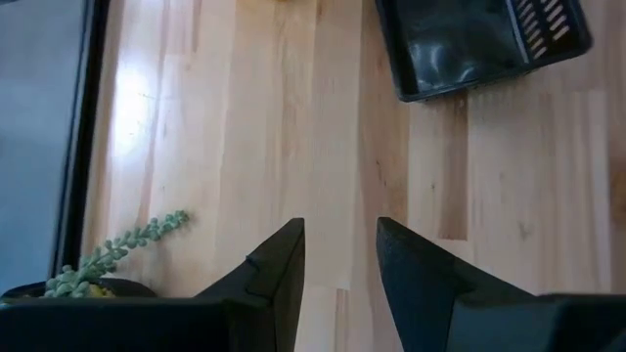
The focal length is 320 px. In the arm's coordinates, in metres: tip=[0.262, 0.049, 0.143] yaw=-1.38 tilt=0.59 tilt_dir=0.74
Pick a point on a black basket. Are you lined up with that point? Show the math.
Black basket: pixel (466, 43)
Going straight down, the gripper lands at: (393, 229)
Error right in the picture ≈ 0.065 m
Error up in the picture ≈ 0.149 m
Picture right, in the arm's axes = (cos(yaw), sin(yaw)) = (cos(-1.38), sin(-1.38)) = (0.190, -0.982)
Picture up, in the arm's axes = (-sin(yaw), cos(yaw)) = (0.982, 0.190)
Move = error right × picture right + error up × picture up = 0.065 × (0.190, -0.982) + 0.149 × (0.982, 0.190) = (0.159, -0.036) m
Goal = tip + move = (0.262, 0.049) + (0.159, -0.036) = (0.421, 0.013) m
Length of the move = √(0.159² + (-0.036)²) = 0.163 m
Lined up (within 0.02 m)? 0.163 ≥ 0.02, so no
